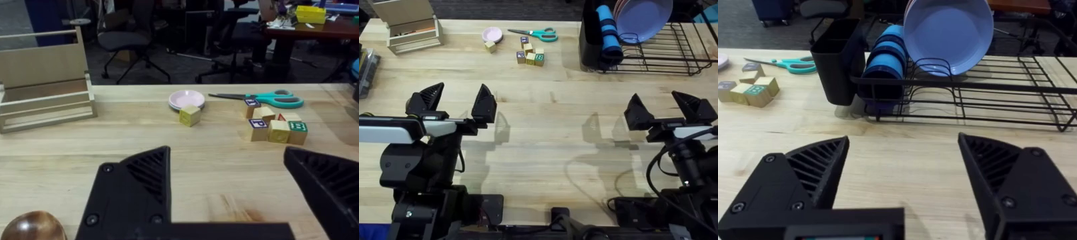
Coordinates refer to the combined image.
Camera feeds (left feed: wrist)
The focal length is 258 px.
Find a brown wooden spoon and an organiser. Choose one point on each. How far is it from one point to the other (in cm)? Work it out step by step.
Brown wooden spoon: pixel (34, 234), depth ≈ 30.8 cm
Organiser: pixel (40, 78), depth ≈ 57.4 cm
Gap in the image plane ≈ 27.2 cm
Depth gap = 57.4 − 30.8 = 26.6 cm
Distance = √(gap in the image plane² + depth gap²) = √(27.2² + 26.6²) = 38.0 cm
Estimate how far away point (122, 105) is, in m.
0.58
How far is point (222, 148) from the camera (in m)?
0.46
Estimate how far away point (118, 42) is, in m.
2.32
